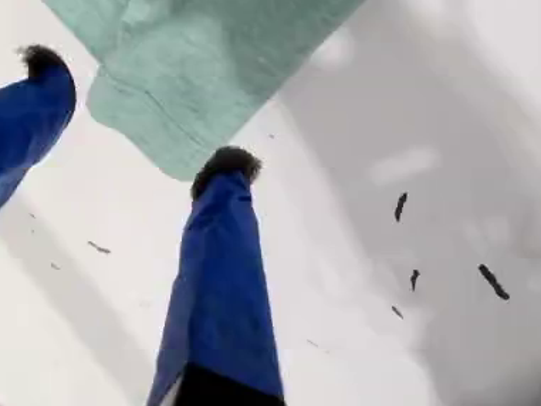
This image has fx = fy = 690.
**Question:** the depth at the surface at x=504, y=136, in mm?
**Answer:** About 220 millimetres.

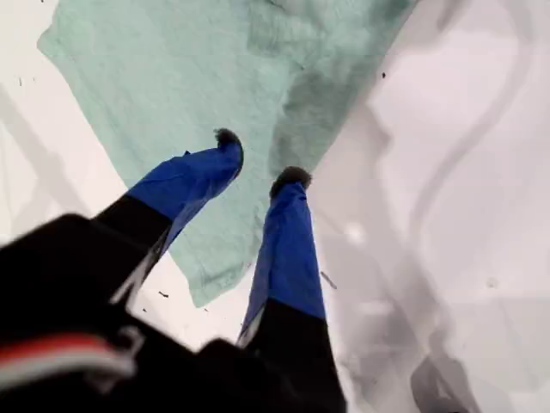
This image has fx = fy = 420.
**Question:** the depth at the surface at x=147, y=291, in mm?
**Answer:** About 394 millimetres.

